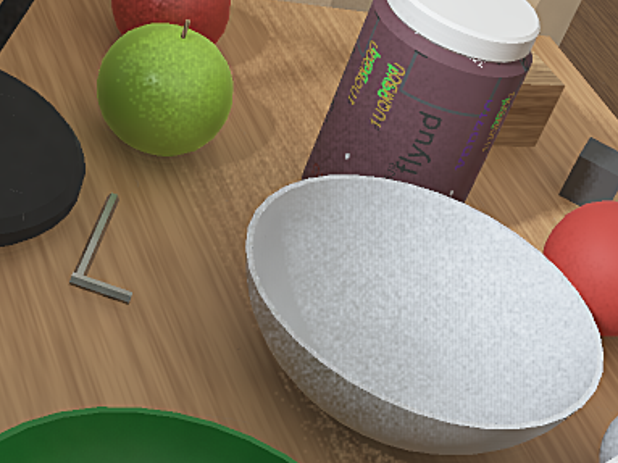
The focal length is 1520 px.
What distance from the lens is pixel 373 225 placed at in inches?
30.48

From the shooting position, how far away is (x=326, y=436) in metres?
0.69

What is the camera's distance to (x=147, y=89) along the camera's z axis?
0.78 metres

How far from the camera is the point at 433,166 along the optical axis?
2.574ft

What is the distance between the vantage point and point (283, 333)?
2.130 feet

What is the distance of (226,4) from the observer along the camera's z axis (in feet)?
2.91
